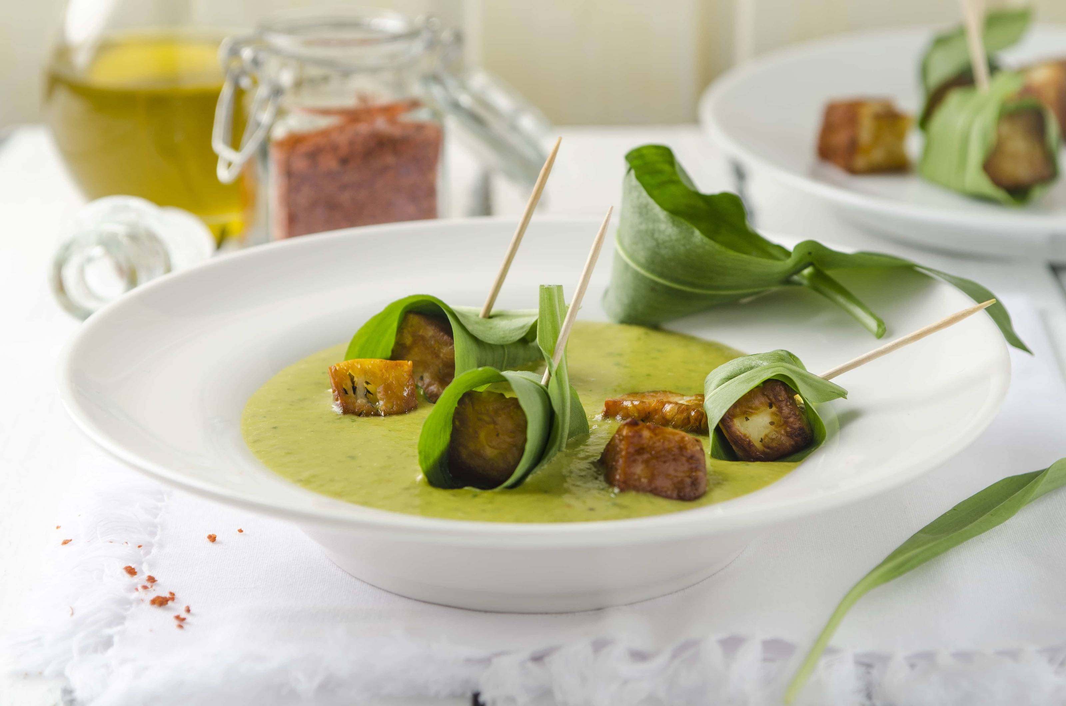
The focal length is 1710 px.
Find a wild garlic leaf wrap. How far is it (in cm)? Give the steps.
Position in the image: (725, 254)
Edge pixels: (619, 232), (1010, 318)
Size in the image = √((1010 − 619)² + (318 − 232)²) = 400 px
Actual size ≈ 11.3 cm
Distance = focal length × actual size ÷ size in the image = 1710 × 11.3 ÷ 400 = 48.3 cm
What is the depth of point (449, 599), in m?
0.394
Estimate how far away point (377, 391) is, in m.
0.437
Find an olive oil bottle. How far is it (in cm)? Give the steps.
Position in the image: (145, 123)
Edge pixels: (75, 48), (241, 229)
Size in the image = √((241 − 75)² + (229 − 48)²) = 246 px
Actual size ≈ 8.8 cm
Distance = focal length × actual size ÷ size in the image = 1710 × 8.8 ÷ 246 = 61.2 cm
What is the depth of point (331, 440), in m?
0.424
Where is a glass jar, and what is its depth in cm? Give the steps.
Position in the image: (362, 118)
Edge pixels: (216, 115), (545, 125)
Size in the image = √((545 − 216)² + (125 − 115)²) = 329 px
Actual size ≈ 11.3 cm
Distance = focal length × actual size ÷ size in the image = 1710 × 11.3 ÷ 329 = 58.7 cm
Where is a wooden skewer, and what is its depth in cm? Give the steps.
Position in the image: (519, 232)
Edge pixels: (483, 317), (560, 138)
Size in the image = √((560 − 483)² + (317 − 138)²) = 195 px
Actual size ≈ 5.2 cm
Distance = focal length × actual size ÷ size in the image = 1710 × 5.2 ÷ 195 = 45.6 cm
